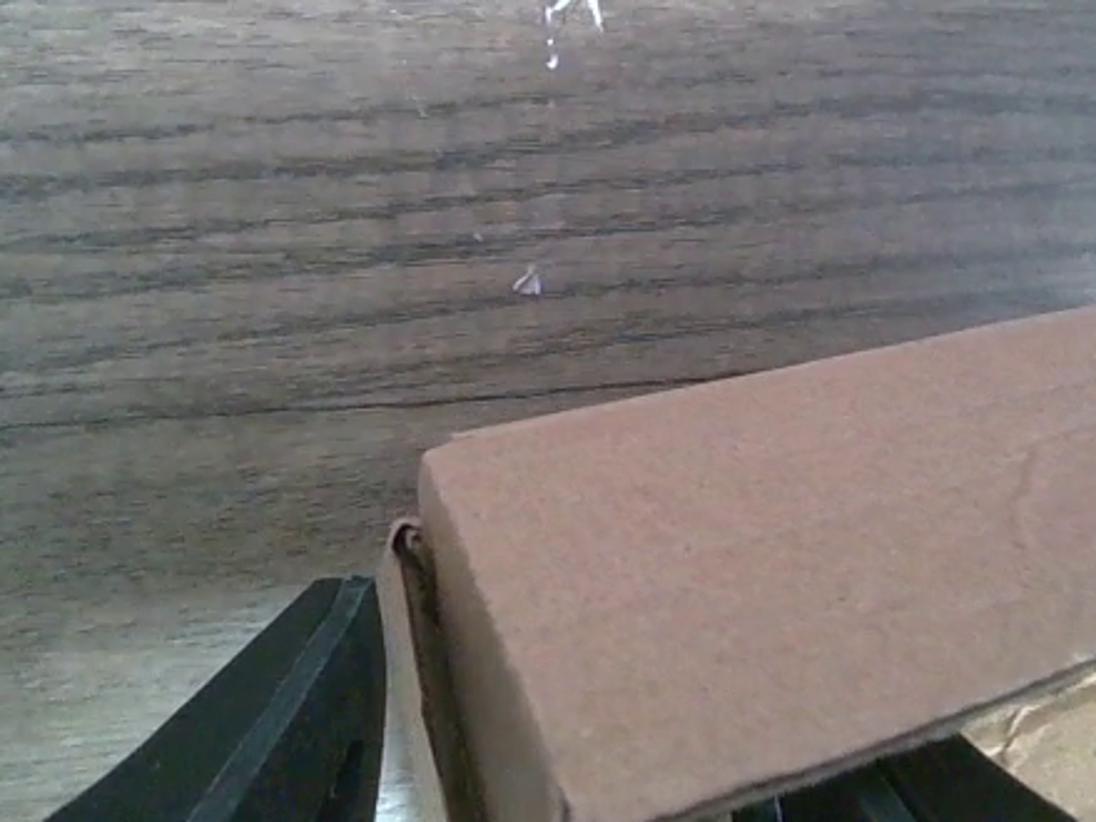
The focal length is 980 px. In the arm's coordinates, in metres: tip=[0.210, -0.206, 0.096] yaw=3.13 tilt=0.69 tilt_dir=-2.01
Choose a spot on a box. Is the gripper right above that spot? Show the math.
Box: pixel (681, 604)
Where the gripper would land: (551, 633)
Error right in the picture ≈ -0.001 m
Error up in the picture ≈ 0.006 m
Picture right, in the arm's axes = (cos(yaw), sin(yaw)) = (cos(3.13), sin(3.13)) = (-1.000, 0.012)
Picture up, in the arm's axes = (-sin(yaw), cos(yaw)) = (-0.012, -1.000)
Move = error right × picture right + error up × picture up = -0.001 × (-1.000, 0.012) + 0.006 × (-0.012, -1.000) = (0.001, -0.006) m
New position = tip + move = (0.210, -0.206) + (0.001, -0.006) = (0.211, -0.212) m
Distance to move = √(0.001² + (-0.006)²) = 0.006 m
Lined up (within 0.02 m)? 0.006 < 0.02, so yes
